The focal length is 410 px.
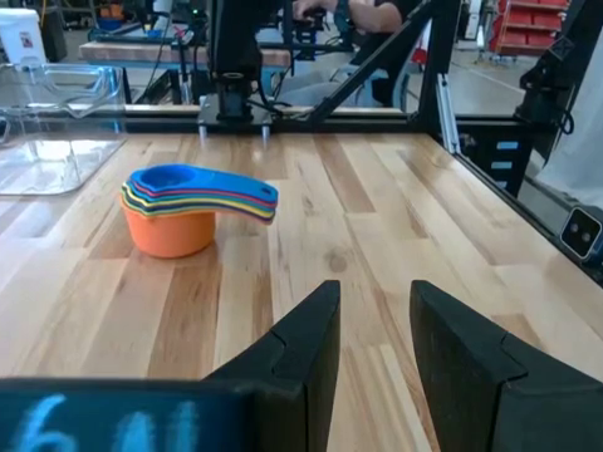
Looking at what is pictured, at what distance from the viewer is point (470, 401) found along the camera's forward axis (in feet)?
0.218

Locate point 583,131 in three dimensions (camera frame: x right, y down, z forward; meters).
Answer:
(1.984, -0.670, 2.664)

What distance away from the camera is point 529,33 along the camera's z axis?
19.476ft

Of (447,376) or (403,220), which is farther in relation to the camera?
(403,220)

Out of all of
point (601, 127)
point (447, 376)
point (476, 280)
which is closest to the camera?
point (447, 376)

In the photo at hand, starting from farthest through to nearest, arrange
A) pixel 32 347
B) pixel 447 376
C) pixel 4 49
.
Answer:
pixel 4 49 → pixel 32 347 → pixel 447 376

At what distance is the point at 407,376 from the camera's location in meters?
0.285

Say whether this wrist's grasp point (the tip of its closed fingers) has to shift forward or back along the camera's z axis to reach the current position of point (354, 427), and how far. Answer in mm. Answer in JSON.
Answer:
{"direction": "forward", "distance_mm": 144}

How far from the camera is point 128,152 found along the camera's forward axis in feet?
2.154

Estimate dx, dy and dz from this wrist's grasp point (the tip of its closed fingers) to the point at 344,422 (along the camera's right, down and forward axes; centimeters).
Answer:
(0.6, 10.5, 14.7)

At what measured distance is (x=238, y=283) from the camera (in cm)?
37.8

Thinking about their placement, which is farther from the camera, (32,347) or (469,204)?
(469,204)

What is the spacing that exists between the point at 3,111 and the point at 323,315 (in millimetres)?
568

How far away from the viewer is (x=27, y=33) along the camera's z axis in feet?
14.858

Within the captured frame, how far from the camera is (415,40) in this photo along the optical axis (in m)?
0.718

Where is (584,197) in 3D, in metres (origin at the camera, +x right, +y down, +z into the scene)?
(1.947, -0.196, 2.600)

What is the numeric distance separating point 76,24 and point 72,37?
329 mm

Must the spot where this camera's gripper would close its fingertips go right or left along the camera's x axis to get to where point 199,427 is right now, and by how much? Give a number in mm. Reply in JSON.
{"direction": "left", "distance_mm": 31}

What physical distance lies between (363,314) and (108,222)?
30.2 centimetres

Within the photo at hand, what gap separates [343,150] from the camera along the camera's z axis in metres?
0.692

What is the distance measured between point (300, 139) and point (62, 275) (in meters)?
0.451

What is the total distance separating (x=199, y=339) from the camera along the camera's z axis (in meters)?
0.318

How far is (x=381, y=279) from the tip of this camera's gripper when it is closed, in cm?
28.3

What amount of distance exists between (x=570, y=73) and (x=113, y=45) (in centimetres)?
155.9

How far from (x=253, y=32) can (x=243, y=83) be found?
91 millimetres

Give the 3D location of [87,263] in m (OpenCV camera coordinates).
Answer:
(-0.201, 0.035, 0.405)

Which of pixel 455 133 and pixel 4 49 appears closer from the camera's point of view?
pixel 455 133
